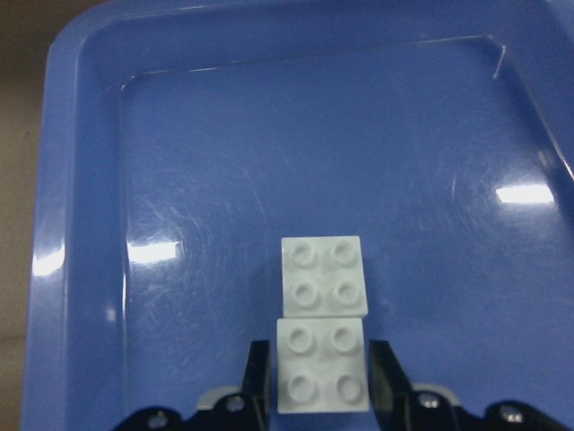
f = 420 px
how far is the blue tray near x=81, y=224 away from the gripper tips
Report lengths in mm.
110
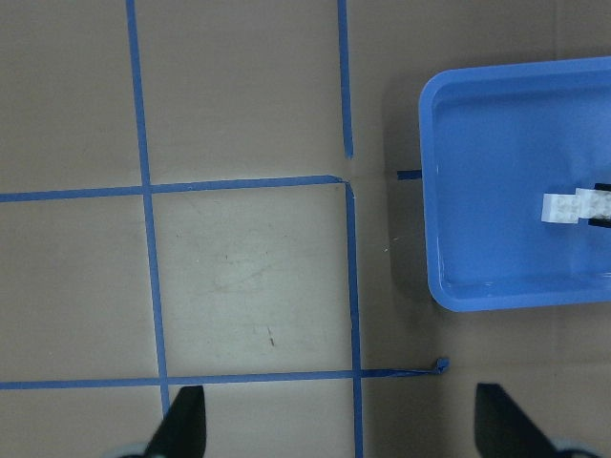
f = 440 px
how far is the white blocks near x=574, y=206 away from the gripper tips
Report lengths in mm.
448
